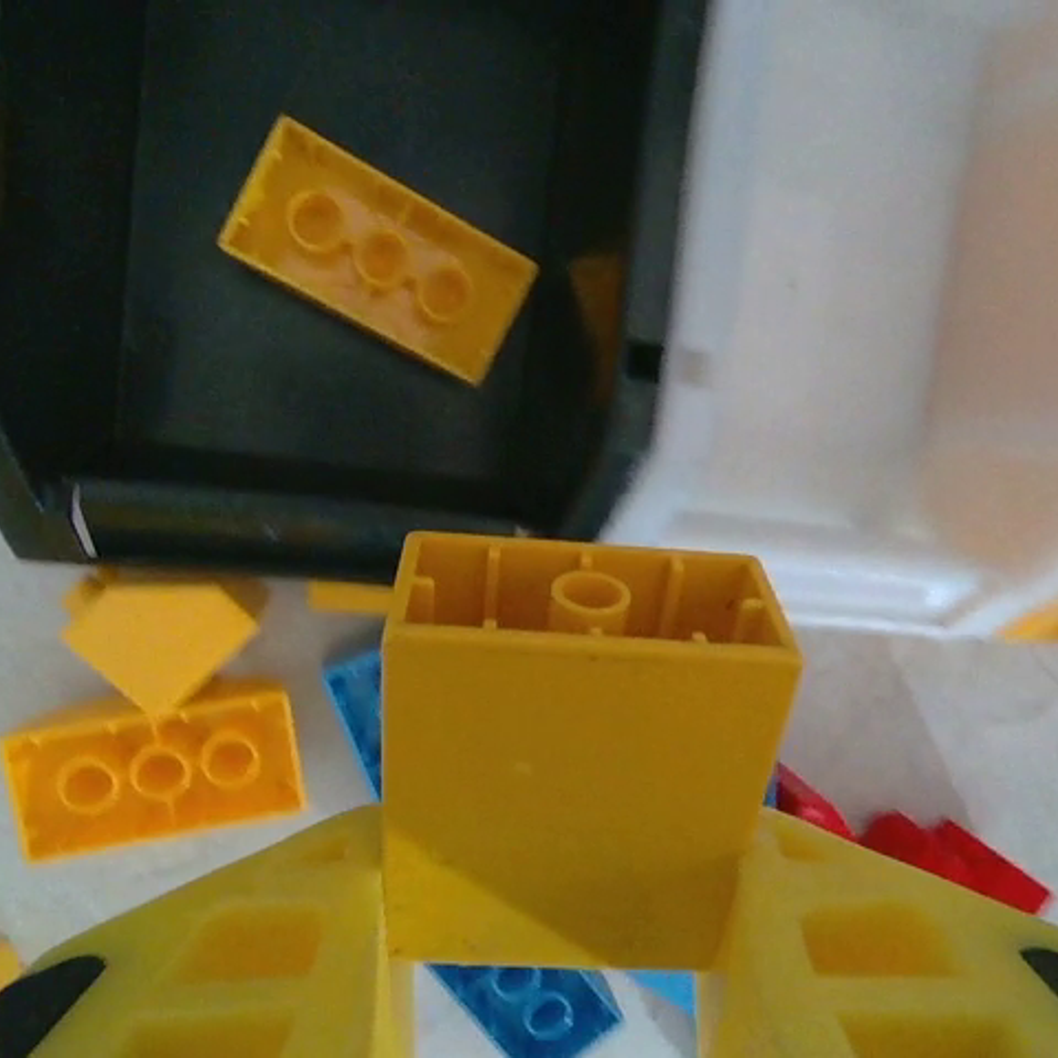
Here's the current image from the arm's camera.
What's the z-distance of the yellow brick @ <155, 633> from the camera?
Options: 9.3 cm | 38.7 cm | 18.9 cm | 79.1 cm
18.9 cm

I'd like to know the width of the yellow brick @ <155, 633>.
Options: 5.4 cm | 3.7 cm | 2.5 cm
3.7 cm

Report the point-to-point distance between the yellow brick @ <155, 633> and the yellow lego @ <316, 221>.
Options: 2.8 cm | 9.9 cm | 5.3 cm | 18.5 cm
9.9 cm

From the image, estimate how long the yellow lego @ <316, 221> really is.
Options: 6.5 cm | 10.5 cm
6.5 cm

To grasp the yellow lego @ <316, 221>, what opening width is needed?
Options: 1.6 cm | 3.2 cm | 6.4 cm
3.2 cm

